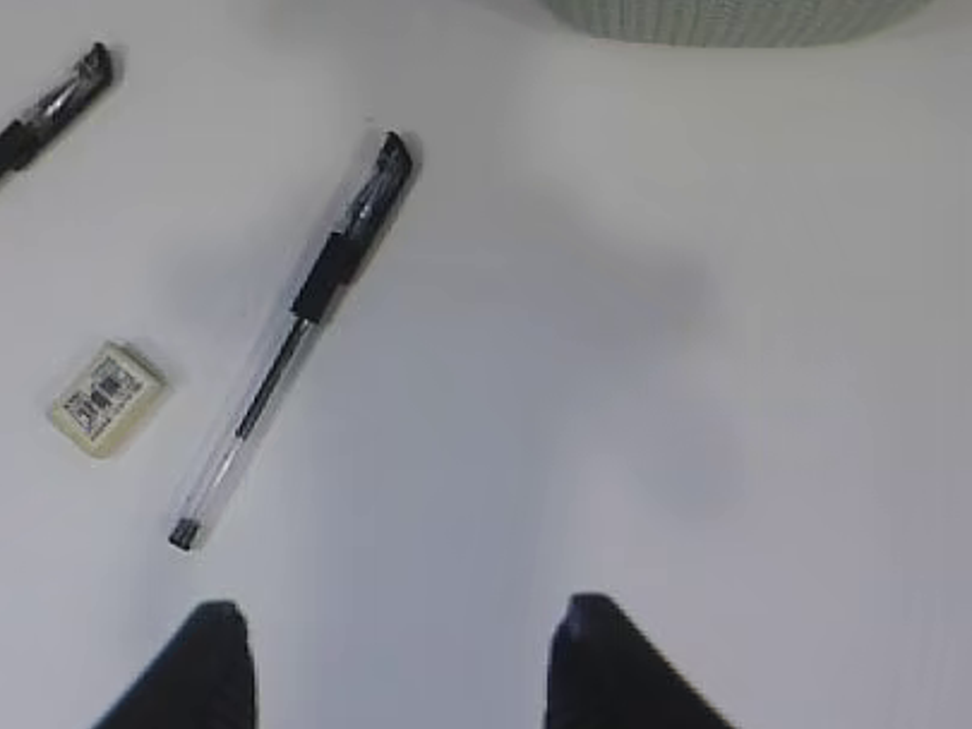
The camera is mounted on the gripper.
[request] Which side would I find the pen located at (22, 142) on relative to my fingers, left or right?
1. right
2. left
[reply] 2
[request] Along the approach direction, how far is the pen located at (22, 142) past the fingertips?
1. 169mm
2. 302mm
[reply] 2
